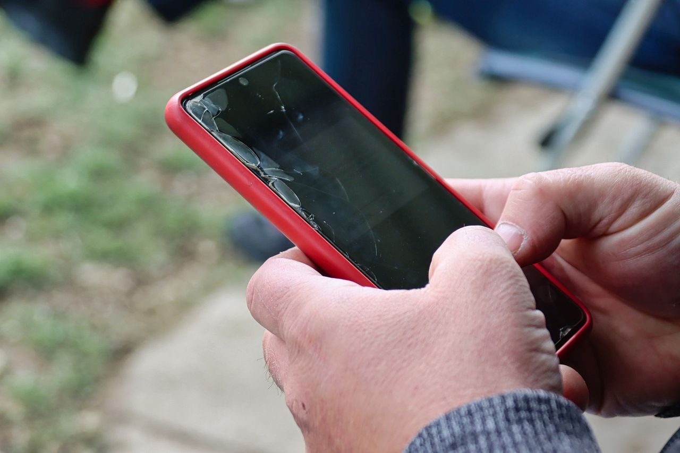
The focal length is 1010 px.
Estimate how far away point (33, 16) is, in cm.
50.2
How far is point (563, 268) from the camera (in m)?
0.38
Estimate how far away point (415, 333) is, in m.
0.28
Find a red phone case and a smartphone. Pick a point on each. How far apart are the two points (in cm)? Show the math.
Red phone case: at (277, 203), depth ~ 32.9 cm
Smartphone: at (335, 177), depth ~ 35.0 cm
Difference in the image plane ~ 2.1 cm
Depth difference = 35.0 - 32.9 = 2.1 cm
Total distance = sqrt(difference in the image plane**2 + depth difference**2) = sqrt(2.1**2 + 2.1**2) = 3.0 cm
